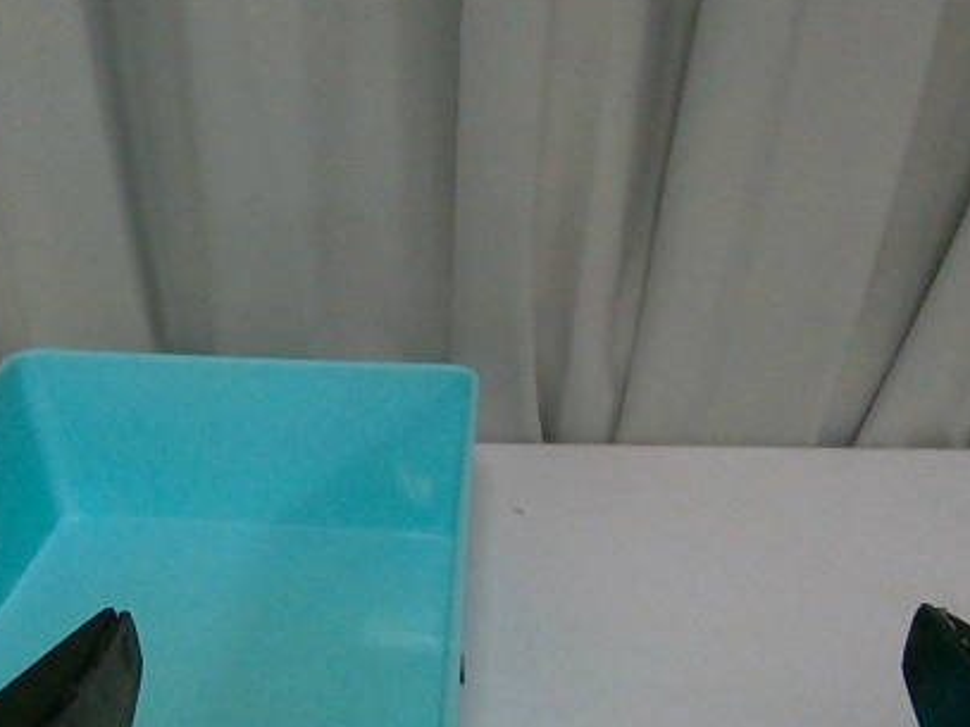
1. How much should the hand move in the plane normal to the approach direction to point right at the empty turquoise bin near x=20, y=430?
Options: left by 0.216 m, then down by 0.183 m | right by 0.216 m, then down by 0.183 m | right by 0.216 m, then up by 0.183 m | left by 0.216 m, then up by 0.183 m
left by 0.216 m, then down by 0.183 m
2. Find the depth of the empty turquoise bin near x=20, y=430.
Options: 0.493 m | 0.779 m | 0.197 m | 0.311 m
0.493 m
